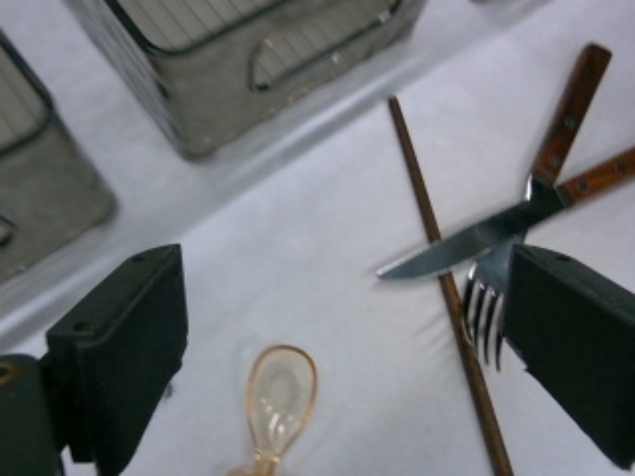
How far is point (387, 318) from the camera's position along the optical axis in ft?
0.641

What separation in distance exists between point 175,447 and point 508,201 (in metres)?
0.192

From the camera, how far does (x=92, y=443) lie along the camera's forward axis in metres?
0.065

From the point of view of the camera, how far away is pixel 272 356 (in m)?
0.184

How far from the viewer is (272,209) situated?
0.203 metres

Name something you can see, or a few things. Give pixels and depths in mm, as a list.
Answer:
- knife (477, 242): 204 mm
- chopstick (447, 278): 202 mm
- spoon (282, 397): 179 mm

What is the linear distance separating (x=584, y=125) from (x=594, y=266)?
8.2 centimetres

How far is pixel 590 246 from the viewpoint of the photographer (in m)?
0.220

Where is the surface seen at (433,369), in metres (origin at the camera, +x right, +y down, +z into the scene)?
(0.052, 0.059, 0.192)

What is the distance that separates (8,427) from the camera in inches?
1.99

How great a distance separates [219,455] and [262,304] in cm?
6.2

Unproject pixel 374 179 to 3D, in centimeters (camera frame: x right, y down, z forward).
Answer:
(2.8, -2.9, 21.4)

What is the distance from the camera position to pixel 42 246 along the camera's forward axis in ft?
0.548

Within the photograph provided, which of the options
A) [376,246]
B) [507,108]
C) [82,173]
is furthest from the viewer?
[507,108]

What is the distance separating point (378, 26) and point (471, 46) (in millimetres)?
76

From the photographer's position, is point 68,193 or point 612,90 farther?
point 612,90

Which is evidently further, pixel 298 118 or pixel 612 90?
pixel 612 90

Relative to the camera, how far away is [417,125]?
0.227 meters
